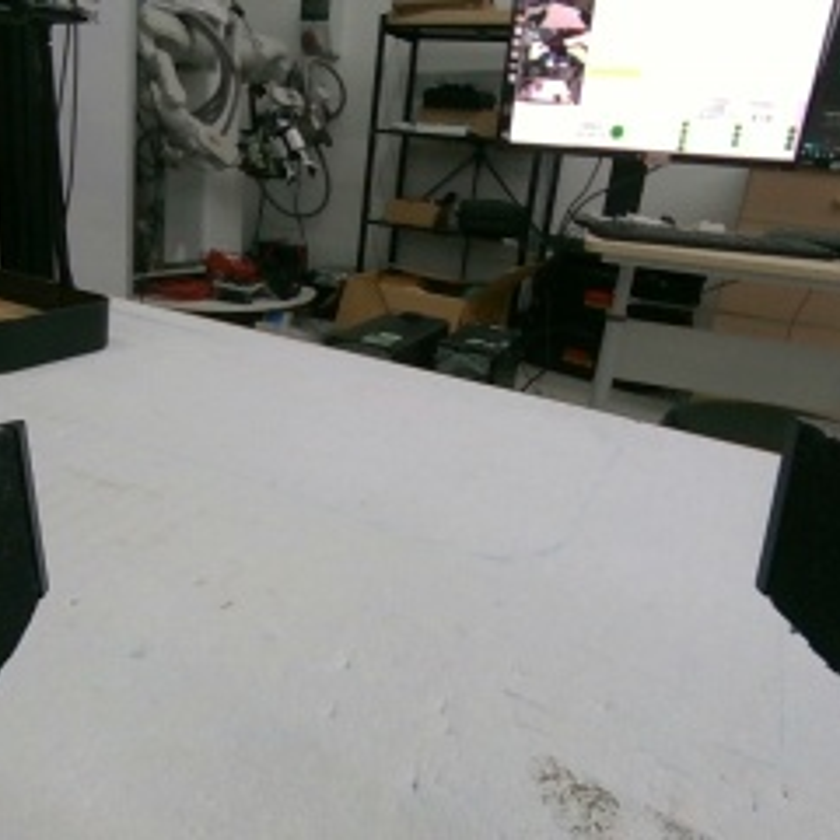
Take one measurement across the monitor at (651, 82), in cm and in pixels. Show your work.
Physical span: about 58.2 cm
Edge pixels: (509, 82), (813, 82)
Span in the image = 813 - 509 = 304 px
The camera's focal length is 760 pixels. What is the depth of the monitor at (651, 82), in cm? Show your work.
Depth = focal length * physical span / span in the image = 760 * 58.2 / 304 = 145.5 cm
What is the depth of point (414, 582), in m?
0.249
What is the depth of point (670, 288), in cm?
247.0
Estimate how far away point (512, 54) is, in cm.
160.4
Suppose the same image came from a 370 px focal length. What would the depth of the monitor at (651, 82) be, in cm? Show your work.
Depth = focal length * physical span / span in the image = 370 * 58.2 / 304 = 70.8 cm
